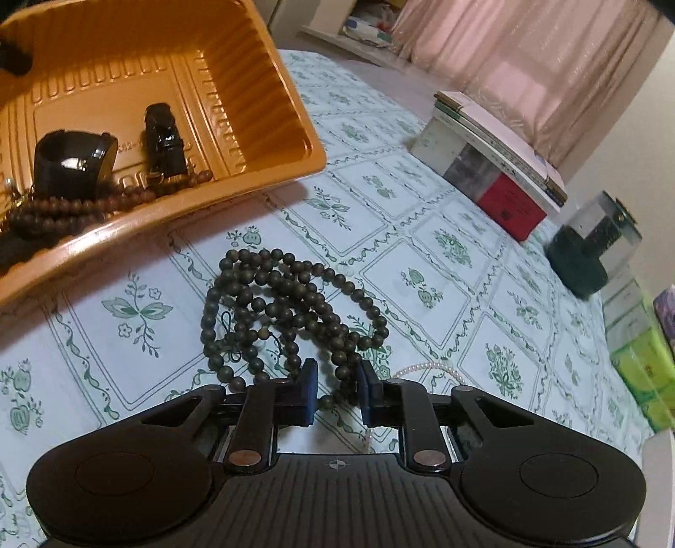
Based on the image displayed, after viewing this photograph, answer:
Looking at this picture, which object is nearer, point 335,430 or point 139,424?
point 139,424

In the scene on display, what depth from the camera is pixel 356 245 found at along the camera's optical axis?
9.59 inches

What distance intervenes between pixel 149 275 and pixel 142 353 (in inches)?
1.92

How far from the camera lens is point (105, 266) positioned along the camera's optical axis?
149 mm

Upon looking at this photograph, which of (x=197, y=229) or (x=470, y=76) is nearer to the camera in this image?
(x=197, y=229)

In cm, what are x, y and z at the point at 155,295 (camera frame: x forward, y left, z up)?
(15.5, 10.1, -0.2)

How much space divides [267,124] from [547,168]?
17.02 inches

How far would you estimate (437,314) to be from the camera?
0.23 metres

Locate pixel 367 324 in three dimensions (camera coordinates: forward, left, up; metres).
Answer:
(0.204, -0.020, -0.022)

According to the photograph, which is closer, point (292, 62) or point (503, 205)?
point (503, 205)

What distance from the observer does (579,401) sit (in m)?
0.24

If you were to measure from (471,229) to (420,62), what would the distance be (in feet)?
6.18

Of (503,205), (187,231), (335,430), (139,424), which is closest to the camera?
(139,424)

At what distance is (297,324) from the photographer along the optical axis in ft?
0.58

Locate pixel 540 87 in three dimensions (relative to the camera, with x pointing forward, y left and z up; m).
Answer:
(1.278, -1.213, 1.214)

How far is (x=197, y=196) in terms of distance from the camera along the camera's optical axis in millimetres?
158

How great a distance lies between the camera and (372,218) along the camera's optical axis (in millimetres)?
276

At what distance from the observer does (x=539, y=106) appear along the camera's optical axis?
135.0cm

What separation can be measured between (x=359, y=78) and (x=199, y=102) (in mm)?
533

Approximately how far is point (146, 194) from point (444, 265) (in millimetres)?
248

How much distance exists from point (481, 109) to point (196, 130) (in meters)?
0.46

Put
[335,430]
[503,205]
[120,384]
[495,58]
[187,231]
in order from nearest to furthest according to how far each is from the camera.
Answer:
1. [120,384]
2. [335,430]
3. [187,231]
4. [503,205]
5. [495,58]

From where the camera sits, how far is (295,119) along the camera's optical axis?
8.59 inches
